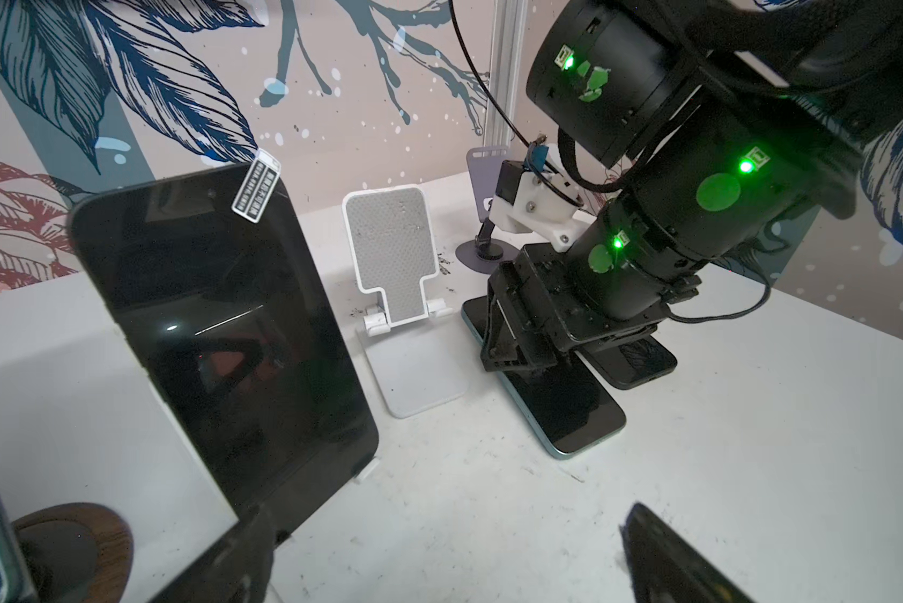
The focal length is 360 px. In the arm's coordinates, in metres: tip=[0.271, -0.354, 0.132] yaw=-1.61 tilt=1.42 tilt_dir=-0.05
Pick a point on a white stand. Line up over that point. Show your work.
White stand: at (390, 250)
Where the gripper would land: below the picture
Offset right in the picture ~ -0.037 m
Offset up in the picture ~ 0.199 m
Picture right, in the arm's axes = (cos(yaw), sin(yaw)) = (cos(-1.61), sin(-1.61)) = (-0.039, -0.999)
Picture up, in the arm's axes = (-sin(yaw), cos(yaw)) = (0.999, -0.039)
Move = offset right * picture right + offset up * picture up = -0.037 * (-0.039, -0.999) + 0.199 * (0.999, -0.039) = (0.200, 0.029) m
Goal = tip + move = (0.271, -0.354) + (0.200, 0.029) = (0.471, -0.325) m
Length of the move = sqrt(0.200**2 + 0.029**2) = 0.202 m
Lined up to begin with (within 0.02 m)? 0.202 >= 0.02, so no
